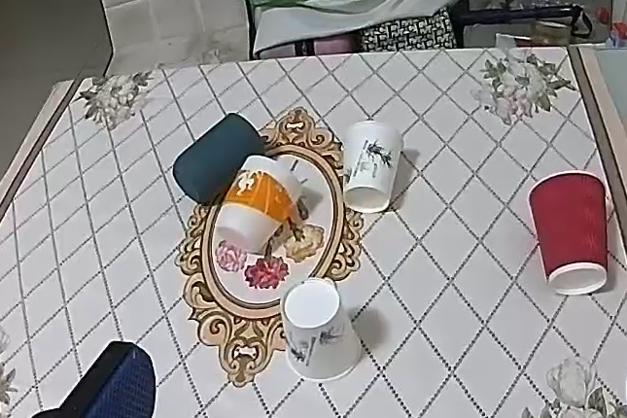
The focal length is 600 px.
The arm nudges the red cup @ (569, 200) directly toward the white mug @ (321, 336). In which image direction does the red cup @ (569, 200) move, right or left? -> left
Turn this photo 90° to the right: does the red cup @ (569, 200) end up below or above the white mug? -> below
If a printer prints this photo starting from its bottom edge, which of the white mug or the orange-and-white cup @ (261, 196) gets printed first? -> the white mug
